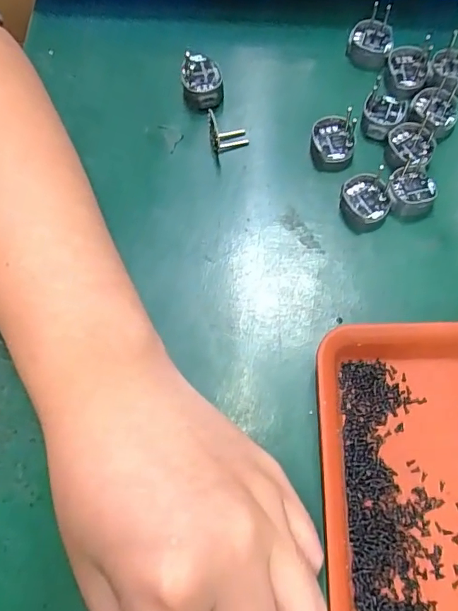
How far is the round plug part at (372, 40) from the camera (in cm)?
31.9
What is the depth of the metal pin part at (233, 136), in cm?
29.3
